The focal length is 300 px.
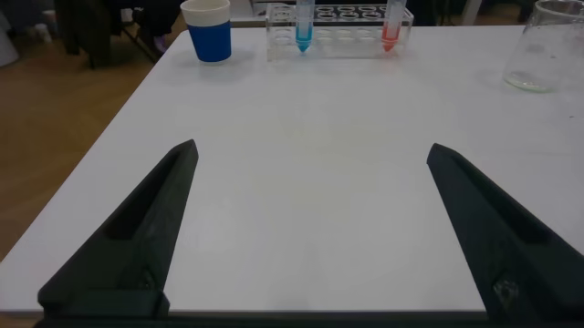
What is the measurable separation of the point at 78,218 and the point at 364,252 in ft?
0.846

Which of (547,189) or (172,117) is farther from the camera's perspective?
(172,117)

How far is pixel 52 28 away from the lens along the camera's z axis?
99.13 inches

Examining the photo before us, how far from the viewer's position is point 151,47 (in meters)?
2.237

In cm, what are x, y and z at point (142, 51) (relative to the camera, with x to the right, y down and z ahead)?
(-105.5, -81.7, 214.4)

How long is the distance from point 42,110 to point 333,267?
84.63 inches

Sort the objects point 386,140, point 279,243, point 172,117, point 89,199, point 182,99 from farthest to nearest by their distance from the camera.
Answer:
point 182,99 > point 172,117 > point 386,140 > point 89,199 > point 279,243

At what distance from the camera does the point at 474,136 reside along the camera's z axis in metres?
0.355

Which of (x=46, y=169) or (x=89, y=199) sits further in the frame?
(x=46, y=169)

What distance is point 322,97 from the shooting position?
421 mm

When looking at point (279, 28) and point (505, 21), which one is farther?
point (505, 21)

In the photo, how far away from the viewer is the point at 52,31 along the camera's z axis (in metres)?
2.535

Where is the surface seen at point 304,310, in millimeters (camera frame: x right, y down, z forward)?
(13, 105, 210)

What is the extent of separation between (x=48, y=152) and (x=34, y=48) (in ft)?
5.146

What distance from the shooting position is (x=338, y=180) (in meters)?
0.302

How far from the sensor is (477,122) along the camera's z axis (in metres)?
0.375

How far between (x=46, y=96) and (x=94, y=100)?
0.349 meters

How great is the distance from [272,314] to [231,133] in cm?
21.8

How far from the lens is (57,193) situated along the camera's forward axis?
0.953 feet

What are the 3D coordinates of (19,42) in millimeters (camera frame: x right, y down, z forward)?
(-2284, -1032, 2497)

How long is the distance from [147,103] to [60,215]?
0.639ft

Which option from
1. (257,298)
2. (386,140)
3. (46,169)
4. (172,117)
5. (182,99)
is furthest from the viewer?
(46,169)

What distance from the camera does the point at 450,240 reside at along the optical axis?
250mm
